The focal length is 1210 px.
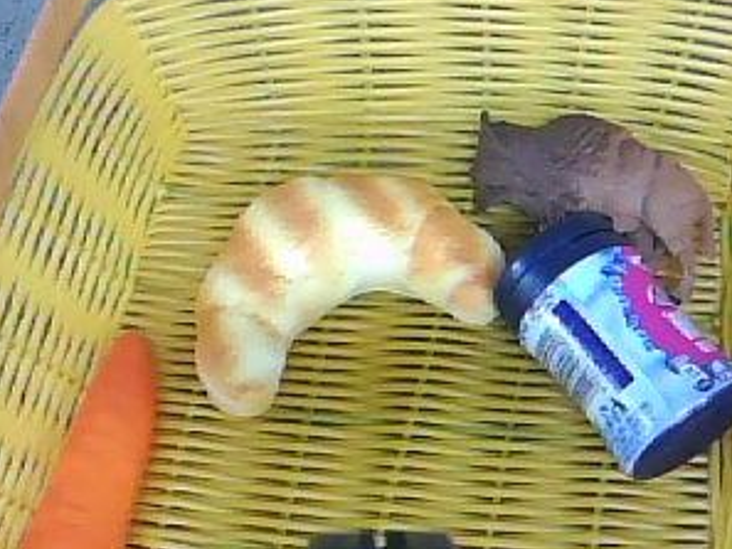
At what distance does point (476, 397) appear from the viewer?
41.6 centimetres

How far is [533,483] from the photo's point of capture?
39.8 cm

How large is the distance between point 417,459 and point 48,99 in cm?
17.9

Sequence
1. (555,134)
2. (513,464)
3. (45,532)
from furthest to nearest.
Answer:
(555,134) → (513,464) → (45,532)

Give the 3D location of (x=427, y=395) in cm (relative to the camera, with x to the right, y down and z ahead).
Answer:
(2.1, 4.2, 41.9)

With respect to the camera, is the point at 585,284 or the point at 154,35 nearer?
the point at 585,284

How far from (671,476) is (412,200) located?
12.8cm

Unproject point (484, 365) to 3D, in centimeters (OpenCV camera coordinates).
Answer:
(4.1, 3.2, 42.1)

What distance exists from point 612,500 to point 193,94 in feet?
0.73

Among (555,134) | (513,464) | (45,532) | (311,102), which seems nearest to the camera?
(45,532)

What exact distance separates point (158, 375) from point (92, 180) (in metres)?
0.07

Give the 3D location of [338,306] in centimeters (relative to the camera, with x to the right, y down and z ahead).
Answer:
(-1.0, 1.2, 43.8)

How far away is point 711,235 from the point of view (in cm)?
43.3

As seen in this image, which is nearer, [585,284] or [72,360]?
[585,284]

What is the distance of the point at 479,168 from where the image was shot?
443 millimetres

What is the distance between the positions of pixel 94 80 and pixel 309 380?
135mm

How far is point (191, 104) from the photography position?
47.9cm

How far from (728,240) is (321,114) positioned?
161 mm

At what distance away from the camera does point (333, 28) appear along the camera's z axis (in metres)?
0.46

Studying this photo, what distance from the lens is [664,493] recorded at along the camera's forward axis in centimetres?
39.2

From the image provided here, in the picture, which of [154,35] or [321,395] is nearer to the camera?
[321,395]

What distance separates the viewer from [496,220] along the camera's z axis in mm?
451

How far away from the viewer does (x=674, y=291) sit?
1.365 ft
